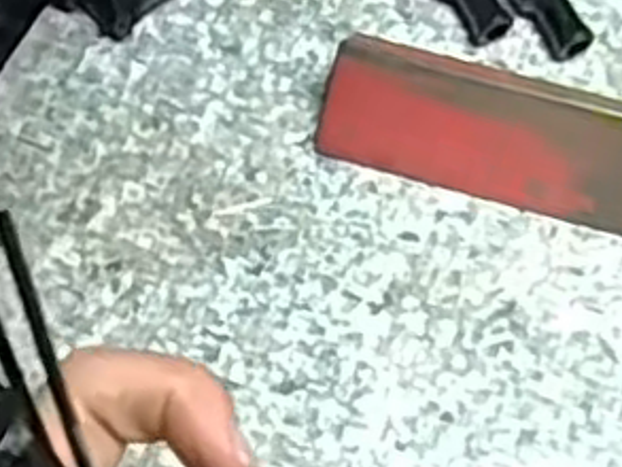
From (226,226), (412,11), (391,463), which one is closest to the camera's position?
(391,463)

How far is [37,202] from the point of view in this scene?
39.3cm

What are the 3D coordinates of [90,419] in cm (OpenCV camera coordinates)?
(-4.1, 3.5, 23.8)

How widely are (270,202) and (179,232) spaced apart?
0.098ft

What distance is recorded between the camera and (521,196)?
398 mm

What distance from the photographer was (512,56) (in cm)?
43.0

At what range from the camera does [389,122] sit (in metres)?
0.401

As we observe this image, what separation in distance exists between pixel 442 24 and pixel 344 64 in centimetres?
5.3

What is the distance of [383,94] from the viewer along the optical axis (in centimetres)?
39.9

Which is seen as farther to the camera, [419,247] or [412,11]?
[412,11]

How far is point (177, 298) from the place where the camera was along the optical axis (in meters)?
0.379

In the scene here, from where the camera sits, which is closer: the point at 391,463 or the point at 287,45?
the point at 391,463

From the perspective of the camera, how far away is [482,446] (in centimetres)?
36.0

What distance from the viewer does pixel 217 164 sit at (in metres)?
0.403

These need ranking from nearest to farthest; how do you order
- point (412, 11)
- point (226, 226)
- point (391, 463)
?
point (391, 463), point (226, 226), point (412, 11)

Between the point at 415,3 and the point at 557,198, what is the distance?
0.090 meters

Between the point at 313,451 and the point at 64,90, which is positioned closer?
the point at 313,451

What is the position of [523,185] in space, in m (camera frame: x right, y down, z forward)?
(0.065, -0.015, 0.398)

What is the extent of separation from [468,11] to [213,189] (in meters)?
0.109

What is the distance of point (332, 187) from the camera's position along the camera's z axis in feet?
1.311

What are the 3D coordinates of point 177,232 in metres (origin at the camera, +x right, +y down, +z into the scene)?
(-0.041, 0.000, 0.390)

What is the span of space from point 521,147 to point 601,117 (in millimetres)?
26
